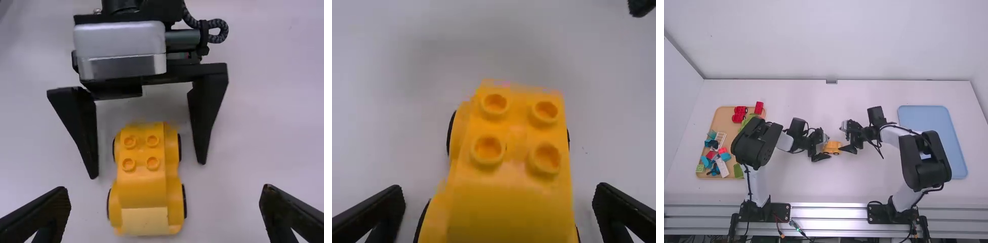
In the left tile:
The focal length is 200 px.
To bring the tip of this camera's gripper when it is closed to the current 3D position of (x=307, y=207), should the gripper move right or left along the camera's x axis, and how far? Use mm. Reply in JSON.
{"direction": "right", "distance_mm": 50}

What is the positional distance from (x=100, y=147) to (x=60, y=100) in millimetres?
73

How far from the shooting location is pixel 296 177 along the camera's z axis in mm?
181

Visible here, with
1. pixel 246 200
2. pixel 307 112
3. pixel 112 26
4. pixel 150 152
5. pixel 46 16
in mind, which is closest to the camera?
pixel 112 26

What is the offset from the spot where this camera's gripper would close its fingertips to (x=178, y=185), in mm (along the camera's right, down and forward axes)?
(11, 12, 57)

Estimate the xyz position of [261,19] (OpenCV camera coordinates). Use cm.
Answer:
(15.8, -16.6, 31.4)

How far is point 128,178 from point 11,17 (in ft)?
1.27

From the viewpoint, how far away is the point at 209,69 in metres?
0.16

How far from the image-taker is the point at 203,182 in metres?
0.18

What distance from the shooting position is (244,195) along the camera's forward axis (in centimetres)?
17.5

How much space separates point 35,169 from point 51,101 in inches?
3.52

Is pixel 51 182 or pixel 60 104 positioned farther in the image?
pixel 51 182

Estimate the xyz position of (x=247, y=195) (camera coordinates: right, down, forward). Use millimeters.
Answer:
(75, 63, 174)

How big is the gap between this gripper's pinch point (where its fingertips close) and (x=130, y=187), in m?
0.04

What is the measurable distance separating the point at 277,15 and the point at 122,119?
0.30 metres

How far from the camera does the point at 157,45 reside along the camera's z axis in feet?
0.36

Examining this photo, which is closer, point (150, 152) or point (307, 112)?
point (150, 152)

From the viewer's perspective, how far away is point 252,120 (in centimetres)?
21.5

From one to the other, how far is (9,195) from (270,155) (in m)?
0.25

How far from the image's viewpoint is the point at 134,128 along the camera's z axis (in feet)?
0.52

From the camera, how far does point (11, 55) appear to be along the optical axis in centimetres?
28.6

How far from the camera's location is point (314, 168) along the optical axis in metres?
0.18

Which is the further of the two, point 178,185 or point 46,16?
point 46,16

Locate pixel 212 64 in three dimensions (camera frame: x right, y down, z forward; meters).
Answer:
(0.040, -0.047, 0.157)

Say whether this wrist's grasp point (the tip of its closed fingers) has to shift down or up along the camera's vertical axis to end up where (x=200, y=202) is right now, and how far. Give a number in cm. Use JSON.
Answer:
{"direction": "down", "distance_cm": 3.4}

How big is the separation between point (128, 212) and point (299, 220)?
0.10 meters

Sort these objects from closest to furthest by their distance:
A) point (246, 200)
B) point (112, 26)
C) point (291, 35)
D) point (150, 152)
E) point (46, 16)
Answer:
point (112, 26) → point (150, 152) → point (246, 200) → point (291, 35) → point (46, 16)
